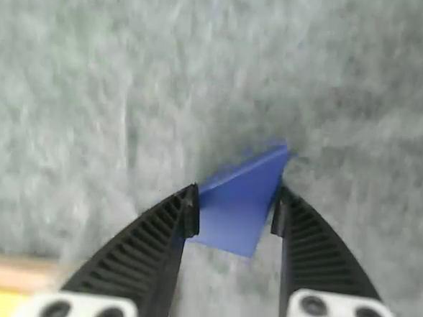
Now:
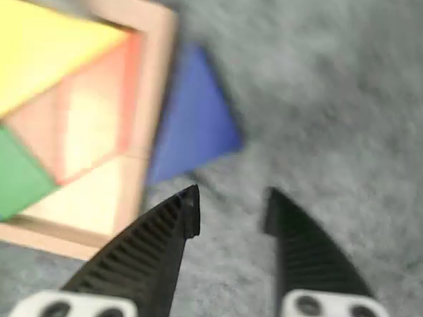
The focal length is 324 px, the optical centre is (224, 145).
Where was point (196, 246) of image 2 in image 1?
out of view
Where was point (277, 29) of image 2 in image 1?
[262, 281]
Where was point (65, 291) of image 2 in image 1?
on the gripper
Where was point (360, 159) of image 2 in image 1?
out of view
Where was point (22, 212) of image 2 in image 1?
out of view
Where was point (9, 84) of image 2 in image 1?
out of view
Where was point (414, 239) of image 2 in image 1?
out of view
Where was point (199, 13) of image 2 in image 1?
[186, 275]
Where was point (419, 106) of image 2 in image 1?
out of view
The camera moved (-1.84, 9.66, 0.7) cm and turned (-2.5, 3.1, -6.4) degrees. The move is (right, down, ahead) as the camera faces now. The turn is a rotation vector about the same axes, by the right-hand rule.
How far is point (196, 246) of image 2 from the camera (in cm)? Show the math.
In image 1: out of view, so can't triangulate
Estimated depth ≈ 16.3 cm
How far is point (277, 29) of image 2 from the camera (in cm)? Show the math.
In image 1: (262, 281)
Lens distortion: small
Corrected for the turn = (262, 281) rotated by (2.5, -3.1, 6.4) degrees = (230, 267)
Parallax in y = 267 - 29 = 238 px
Pixels from centre = 267 - 145 = 122 px
Depth = (focal length · move down - pixels from centre · move ahead) / parallax = (324 · 9.66 - 122 · 0.7) / 238 = (3129.84 - 85.4) / 238 = 3044.44 / 238 = 12.8 cm
